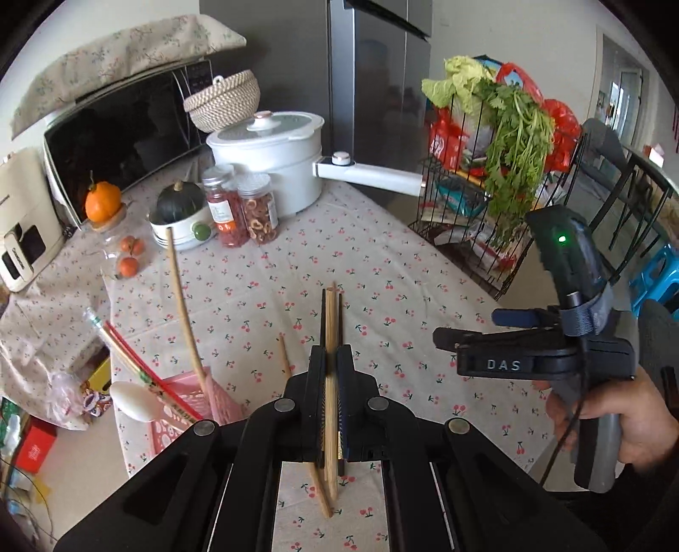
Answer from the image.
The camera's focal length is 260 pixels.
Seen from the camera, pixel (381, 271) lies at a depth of 42.7cm.
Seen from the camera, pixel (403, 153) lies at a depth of 107.5cm.
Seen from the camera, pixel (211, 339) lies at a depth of 34.3cm.
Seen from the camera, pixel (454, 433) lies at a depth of 6.1cm.
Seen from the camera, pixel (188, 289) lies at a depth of 40.1cm.
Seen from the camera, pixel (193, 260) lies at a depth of 44.8cm.
